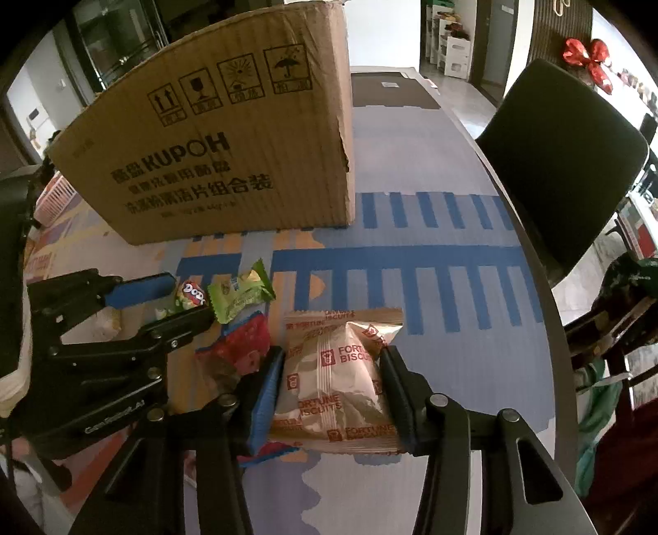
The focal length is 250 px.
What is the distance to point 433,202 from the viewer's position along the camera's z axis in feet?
0.611

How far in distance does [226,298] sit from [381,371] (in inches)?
4.15

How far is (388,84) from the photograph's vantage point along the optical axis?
325 millimetres

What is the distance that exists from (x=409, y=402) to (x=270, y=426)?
2.21 inches

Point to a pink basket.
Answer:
(53, 198)

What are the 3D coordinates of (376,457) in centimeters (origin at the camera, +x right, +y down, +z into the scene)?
(2.4, 9.4, 11.3)

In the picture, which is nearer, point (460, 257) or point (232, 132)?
point (232, 132)

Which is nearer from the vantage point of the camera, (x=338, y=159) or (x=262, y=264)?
(x=338, y=159)

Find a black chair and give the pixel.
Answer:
(563, 152)

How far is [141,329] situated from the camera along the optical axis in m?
0.103

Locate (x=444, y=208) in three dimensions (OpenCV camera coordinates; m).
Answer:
(0.089, -0.059, 0.182)

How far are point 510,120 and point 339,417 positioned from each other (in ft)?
2.241

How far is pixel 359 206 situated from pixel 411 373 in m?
0.137

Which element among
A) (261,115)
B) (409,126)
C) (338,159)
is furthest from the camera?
(409,126)

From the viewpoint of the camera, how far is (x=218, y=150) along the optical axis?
0.114m

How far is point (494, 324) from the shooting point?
13.7 centimetres

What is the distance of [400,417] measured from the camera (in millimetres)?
79

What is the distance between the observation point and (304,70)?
0.248ft

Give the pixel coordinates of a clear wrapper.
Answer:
(107, 321)

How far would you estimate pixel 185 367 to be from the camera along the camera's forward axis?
14.5 cm
